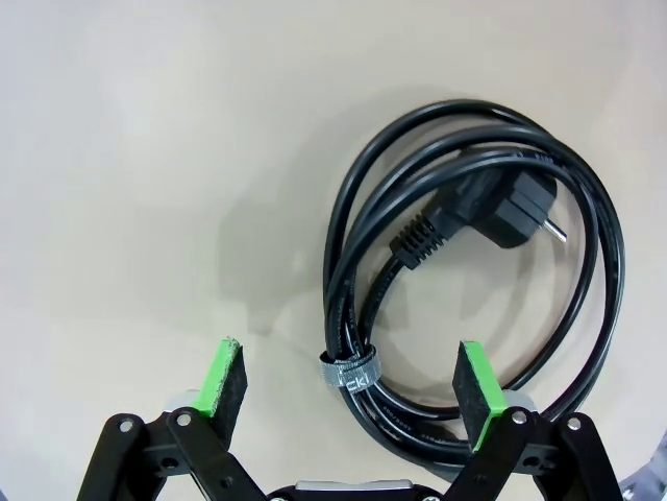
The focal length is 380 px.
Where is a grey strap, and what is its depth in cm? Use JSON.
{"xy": [349, 372], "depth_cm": 14.5}
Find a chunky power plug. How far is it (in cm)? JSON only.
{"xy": [500, 209], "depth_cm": 12.8}
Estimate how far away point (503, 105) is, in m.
0.145
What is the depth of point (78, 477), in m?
0.181
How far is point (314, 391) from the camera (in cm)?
17.1
